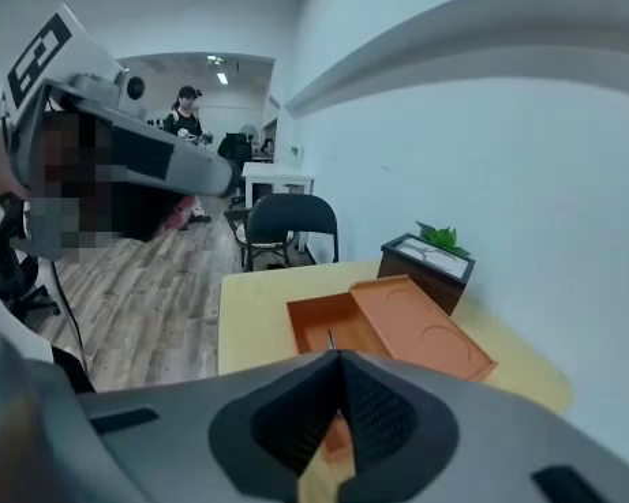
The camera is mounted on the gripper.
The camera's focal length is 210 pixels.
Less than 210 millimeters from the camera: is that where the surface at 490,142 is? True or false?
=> false
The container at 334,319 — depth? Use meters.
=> Looks like 0.395 meters.
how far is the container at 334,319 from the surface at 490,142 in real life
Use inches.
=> 23.6 inches
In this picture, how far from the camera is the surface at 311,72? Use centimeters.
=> Around 128.9 centimeters.
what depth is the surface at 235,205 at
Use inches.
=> Somewhere near 129.4 inches.
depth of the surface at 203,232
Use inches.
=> About 95.8 inches.
